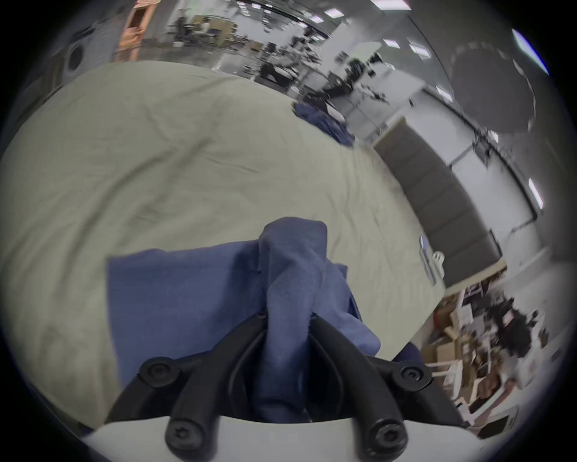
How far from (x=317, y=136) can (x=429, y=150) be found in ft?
2.641

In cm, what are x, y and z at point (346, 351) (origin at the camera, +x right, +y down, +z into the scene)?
(2.5, 5.2, 6.0)

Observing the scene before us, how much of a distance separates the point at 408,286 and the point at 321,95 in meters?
2.703

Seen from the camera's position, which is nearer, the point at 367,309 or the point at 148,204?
the point at 148,204

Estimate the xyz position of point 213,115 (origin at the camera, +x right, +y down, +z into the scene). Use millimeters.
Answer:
(-171, -265, 305)

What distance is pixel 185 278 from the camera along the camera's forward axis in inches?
5.21

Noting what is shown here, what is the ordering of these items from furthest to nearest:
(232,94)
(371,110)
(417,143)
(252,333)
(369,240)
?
(371,110), (417,143), (232,94), (369,240), (252,333)

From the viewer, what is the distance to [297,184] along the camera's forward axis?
0.312m

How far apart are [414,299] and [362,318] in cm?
24.4

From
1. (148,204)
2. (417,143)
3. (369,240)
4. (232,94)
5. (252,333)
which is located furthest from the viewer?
(417,143)

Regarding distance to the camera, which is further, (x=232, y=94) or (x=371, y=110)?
(x=371, y=110)

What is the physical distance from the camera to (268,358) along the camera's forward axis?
0.226 ft

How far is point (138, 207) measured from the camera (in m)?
0.146

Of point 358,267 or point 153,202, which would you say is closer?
point 153,202

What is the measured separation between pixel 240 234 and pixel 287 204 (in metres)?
0.099

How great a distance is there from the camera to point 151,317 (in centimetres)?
10.0

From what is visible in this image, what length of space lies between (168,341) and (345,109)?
13.868ft

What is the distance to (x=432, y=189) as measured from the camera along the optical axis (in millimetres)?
734

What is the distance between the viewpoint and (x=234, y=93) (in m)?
0.430

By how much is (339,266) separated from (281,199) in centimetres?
13.9

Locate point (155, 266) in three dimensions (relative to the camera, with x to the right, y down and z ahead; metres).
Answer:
(-0.121, 0.032, 0.123)

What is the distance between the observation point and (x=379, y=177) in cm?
65.5

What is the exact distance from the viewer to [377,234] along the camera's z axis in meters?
0.383
